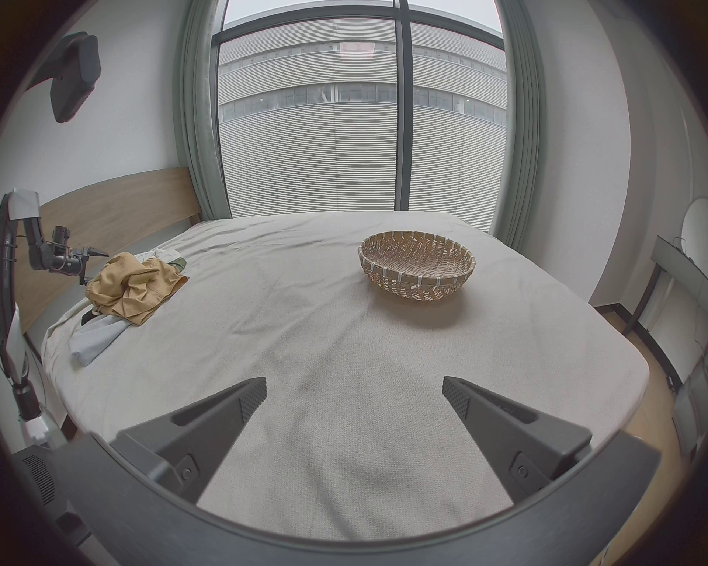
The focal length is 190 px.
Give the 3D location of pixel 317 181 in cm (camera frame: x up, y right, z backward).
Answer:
(76.9, -26.8, -131.5)

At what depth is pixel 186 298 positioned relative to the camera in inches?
16.63

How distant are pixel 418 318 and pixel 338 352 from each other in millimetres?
164

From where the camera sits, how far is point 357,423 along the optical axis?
0.633ft

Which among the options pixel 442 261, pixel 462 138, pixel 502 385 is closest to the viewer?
pixel 502 385

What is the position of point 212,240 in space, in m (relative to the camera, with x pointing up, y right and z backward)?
(0.218, -0.708, -0.816)

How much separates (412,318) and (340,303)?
14.6cm

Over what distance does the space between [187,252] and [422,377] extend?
1.006 metres

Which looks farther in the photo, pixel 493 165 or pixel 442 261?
pixel 493 165

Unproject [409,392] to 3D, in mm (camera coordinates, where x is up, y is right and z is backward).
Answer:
(-142, 73, -224)

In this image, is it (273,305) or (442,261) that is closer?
(273,305)

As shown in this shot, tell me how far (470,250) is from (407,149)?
91.1 cm

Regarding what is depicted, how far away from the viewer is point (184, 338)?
0.305m

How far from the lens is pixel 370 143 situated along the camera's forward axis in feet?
3.907

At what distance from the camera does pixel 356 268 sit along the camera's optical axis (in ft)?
1.734

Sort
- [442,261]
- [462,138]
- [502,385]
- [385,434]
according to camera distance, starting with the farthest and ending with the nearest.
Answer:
[462,138] → [442,261] → [502,385] → [385,434]

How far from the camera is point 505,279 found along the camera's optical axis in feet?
1.537

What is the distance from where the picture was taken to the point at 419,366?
0.846 feet

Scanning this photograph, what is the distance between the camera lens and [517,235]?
1256 mm

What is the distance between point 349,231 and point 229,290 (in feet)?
1.781

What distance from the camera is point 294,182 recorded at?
131.2 cm

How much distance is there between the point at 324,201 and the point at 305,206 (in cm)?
16.0

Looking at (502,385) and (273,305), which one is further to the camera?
(273,305)
